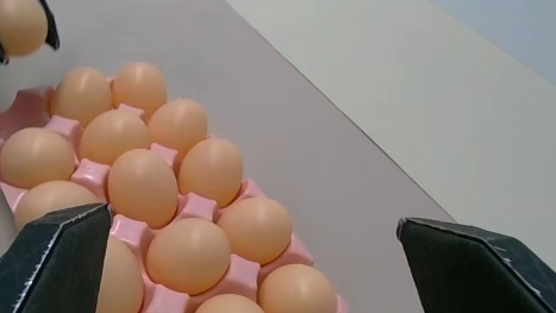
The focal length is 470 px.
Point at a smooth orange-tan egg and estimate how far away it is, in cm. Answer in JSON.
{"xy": [189, 252], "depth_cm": 23.6}
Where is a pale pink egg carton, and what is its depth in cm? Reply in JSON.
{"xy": [166, 312], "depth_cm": 22.2}
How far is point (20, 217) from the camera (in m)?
0.233
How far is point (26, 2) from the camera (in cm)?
28.1
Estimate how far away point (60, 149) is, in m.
0.273
